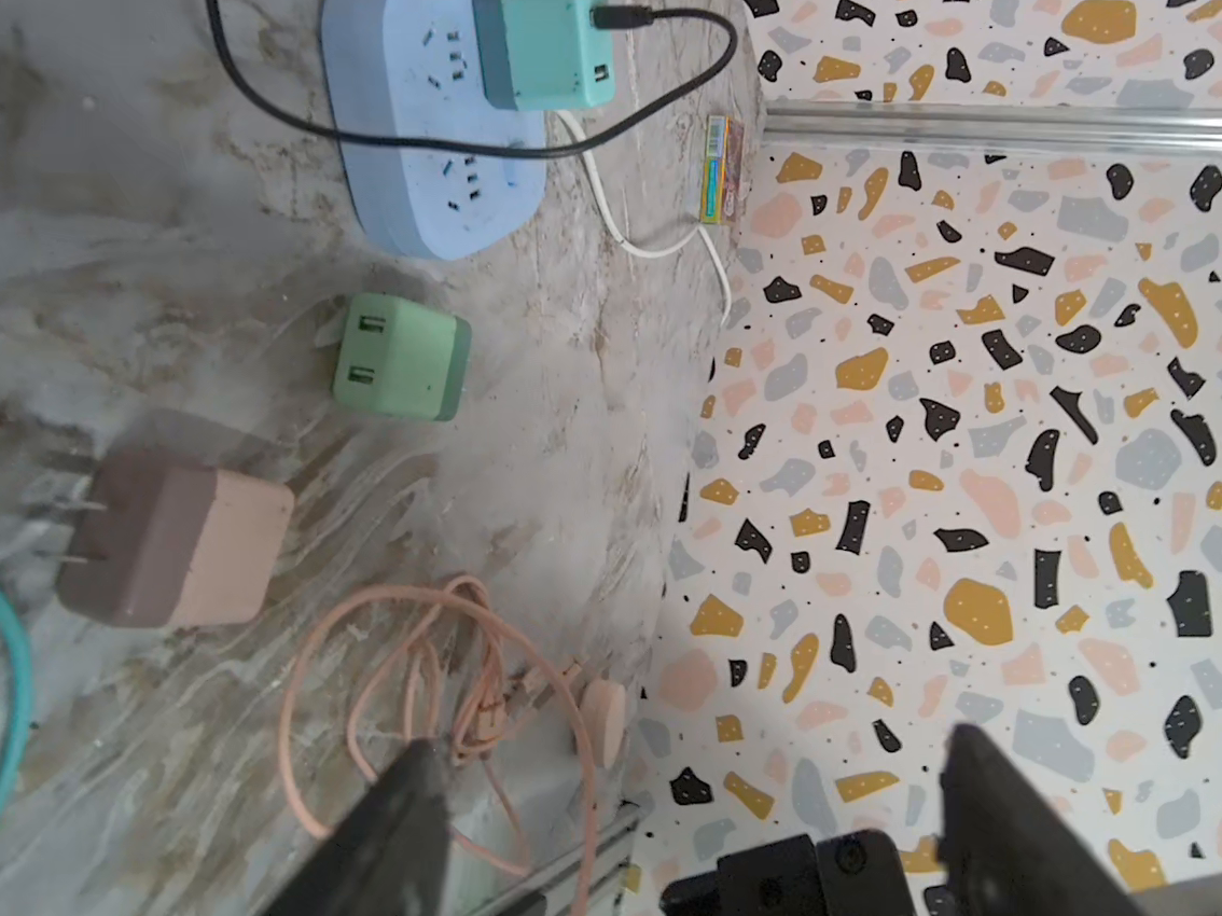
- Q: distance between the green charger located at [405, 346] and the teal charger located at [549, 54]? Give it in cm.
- About 11.4 cm.
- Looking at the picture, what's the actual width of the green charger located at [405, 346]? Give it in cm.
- About 4.7 cm.
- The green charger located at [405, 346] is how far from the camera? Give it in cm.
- About 26.8 cm.
